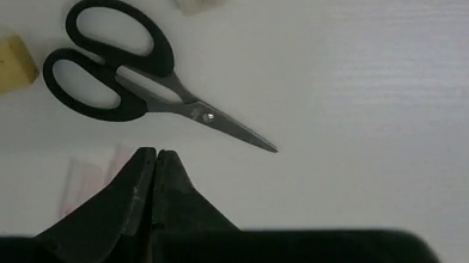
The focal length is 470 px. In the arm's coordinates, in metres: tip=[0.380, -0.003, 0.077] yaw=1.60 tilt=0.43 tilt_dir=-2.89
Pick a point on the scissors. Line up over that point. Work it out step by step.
Scissors: pixel (156, 66)
Spot straight below the gripper: (177, 72)
Error right in the image ≈ -0.010 m
Error up in the image ≈ 0.003 m
Image right, in the arm's axes = (cos(yaw), sin(yaw)) = (cos(1.60), sin(1.60)) = (-0.029, 1.000)
Image up, in the arm's axes = (-sin(yaw), cos(yaw)) = (-1.000, -0.029)
Move = error right × image right + error up × image up = -0.010 × (-0.029, 1.000) + 0.003 × (-1.000, -0.029) = (-0.003, -0.010) m
Goal = tip + move = (0.380, -0.003) + (-0.003, -0.010) = (0.377, -0.013) m
Distance to move = √((-0.003)² + (-0.010)²) = 0.010 m
Lined up before moving (within 0.02 m)? 0.010 < 0.02, so yes
